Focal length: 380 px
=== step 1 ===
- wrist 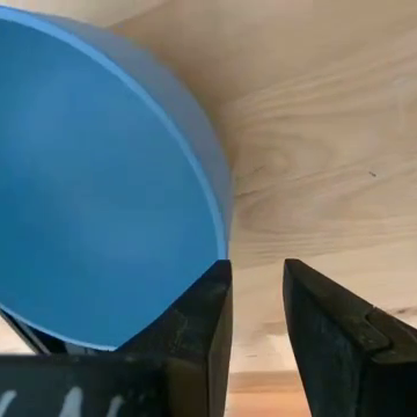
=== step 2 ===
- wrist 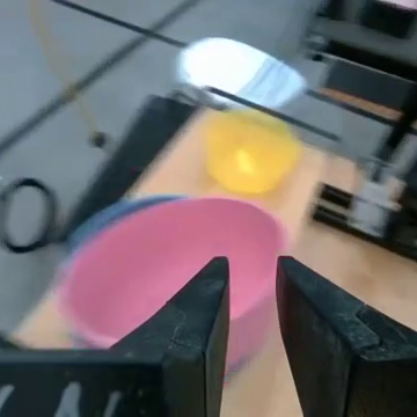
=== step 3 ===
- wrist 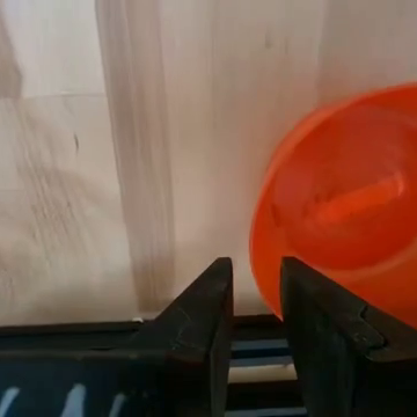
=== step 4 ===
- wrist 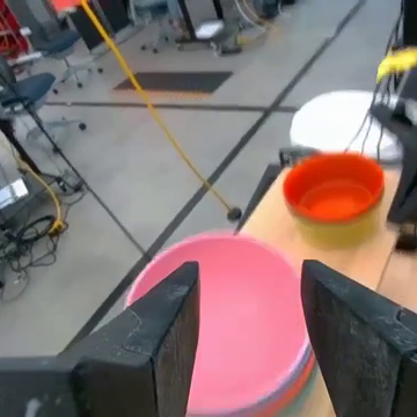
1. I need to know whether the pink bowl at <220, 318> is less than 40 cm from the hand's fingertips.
yep
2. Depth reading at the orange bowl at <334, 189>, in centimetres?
48.6
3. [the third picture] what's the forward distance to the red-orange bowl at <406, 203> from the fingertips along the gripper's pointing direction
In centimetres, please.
9.2
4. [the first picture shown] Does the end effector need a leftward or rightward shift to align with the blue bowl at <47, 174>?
left
